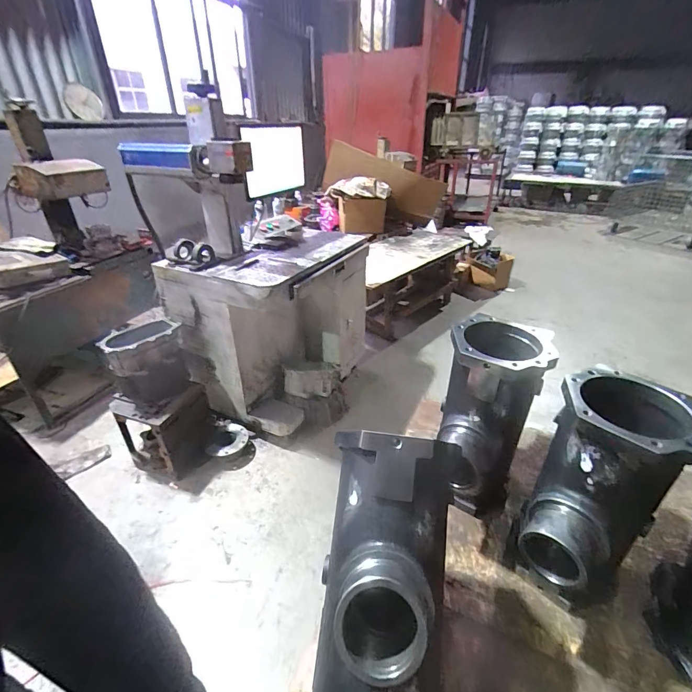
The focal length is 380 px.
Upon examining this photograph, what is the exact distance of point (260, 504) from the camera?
4.702 ft

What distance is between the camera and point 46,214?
1.94 m

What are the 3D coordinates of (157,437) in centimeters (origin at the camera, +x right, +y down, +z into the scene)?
(-70.4, 34.3, 141.5)

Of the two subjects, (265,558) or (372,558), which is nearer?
(372,558)

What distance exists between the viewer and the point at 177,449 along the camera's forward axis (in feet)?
5.09

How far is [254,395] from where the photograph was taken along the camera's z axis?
67.03 inches

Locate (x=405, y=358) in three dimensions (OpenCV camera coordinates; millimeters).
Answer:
(356, 77, 2271)

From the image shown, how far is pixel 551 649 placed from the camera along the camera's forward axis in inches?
25.57

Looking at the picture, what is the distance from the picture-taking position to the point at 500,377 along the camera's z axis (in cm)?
67.2

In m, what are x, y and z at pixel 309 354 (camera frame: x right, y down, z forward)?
(-0.182, 0.043, 1.898)

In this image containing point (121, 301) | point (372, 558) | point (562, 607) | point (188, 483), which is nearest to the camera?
point (372, 558)

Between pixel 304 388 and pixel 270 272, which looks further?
pixel 304 388

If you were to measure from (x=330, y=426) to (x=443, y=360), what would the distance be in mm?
766

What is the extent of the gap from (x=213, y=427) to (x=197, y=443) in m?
0.10

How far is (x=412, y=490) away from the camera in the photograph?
1.667 feet

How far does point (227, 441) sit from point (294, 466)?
1.009 feet

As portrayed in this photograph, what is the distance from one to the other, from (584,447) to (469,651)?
40.9 centimetres

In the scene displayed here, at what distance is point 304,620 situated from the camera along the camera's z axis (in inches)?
43.74

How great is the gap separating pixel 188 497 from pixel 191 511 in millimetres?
57

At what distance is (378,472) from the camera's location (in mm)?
530

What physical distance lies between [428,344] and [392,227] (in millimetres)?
941

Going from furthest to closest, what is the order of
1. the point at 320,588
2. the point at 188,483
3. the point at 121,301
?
the point at 121,301 → the point at 188,483 → the point at 320,588

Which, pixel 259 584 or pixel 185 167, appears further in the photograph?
pixel 185 167
